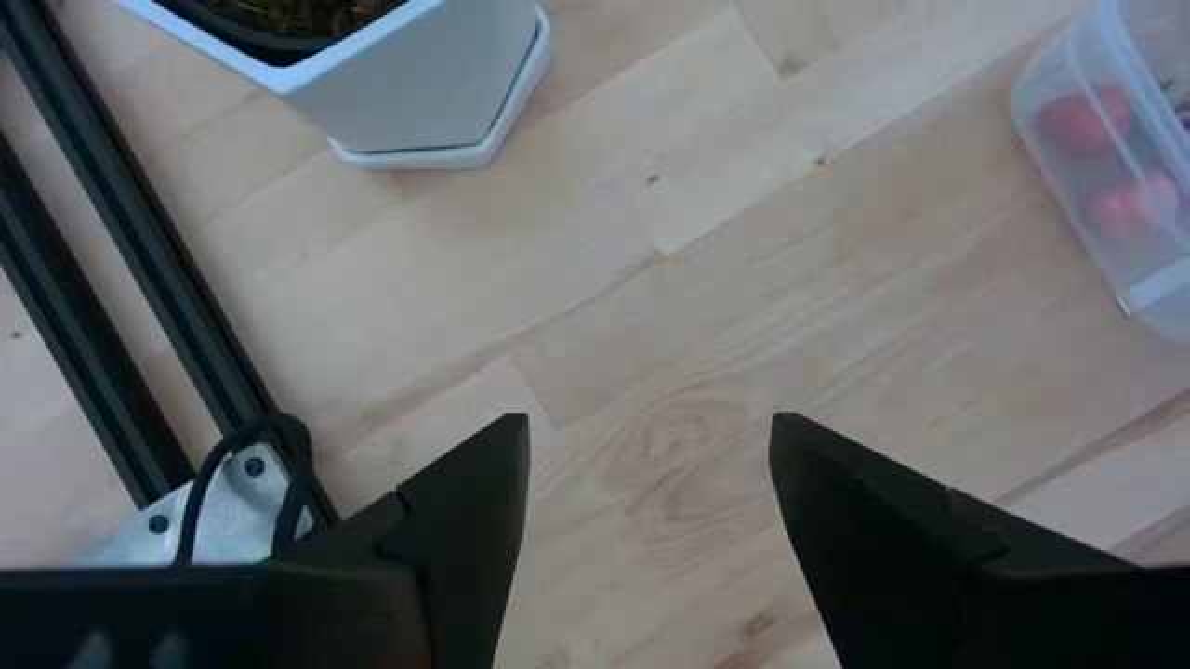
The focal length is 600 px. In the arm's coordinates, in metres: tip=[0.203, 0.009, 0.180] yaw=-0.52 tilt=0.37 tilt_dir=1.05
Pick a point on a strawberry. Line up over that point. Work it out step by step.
Strawberry: at (1125, 214)
Going straight down, the gripper lands at: (623, 385)
Gap right in the image ≈ 0.214 m
Gap up in the image ≈ 0.074 m
Image right, in the arm's axes = (cos(yaw), sin(yaw)) = (cos(-0.52), sin(-0.52)) = (0.868, -0.497)
Image up, in the arm's axes = (-sin(yaw), cos(yaw)) = (0.497, 0.868)
Move = gap right × image right + gap up × image up = 0.214 × (0.868, -0.497) + 0.074 × (0.497, 0.868) = (0.223, -0.042) m
Target = tip + move = (0.203, 0.009) + (0.223, -0.042) = (0.426, -0.033) m
Length of the move = √(0.223² + (-0.042)²) = 0.227 m
Lined up before the move (within 0.02 m)? 0.227 ≥ 0.02, so no
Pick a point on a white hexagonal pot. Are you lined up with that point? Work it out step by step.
White hexagonal pot: at (415, 90)
Going straight down, the gripper lands at: (623, 385)
Gap right in the image ≈ -0.077 m
Gap up in the image ≈ 0.113 m
Image right, in the arm's axes = (cos(yaw), sin(yaw)) = (cos(-0.52), sin(-0.52)) = (0.868, -0.497)
Image up, in the arm's axes = (-sin(yaw), cos(yaw)) = (0.497, 0.868)
Move = gap right × image right + gap up × image up = -0.077 × (0.868, -0.497) + 0.113 × (0.497, 0.868) = (-0.011, 0.136) m
Target = tip + move = (0.203, 0.009) + (-0.011, 0.136) = (0.192, 0.145) m
Length of the move = √((-0.011)² + 0.136²) = 0.136 m
Lined up (within 0.02 m)? 0.136 ≥ 0.02, so no
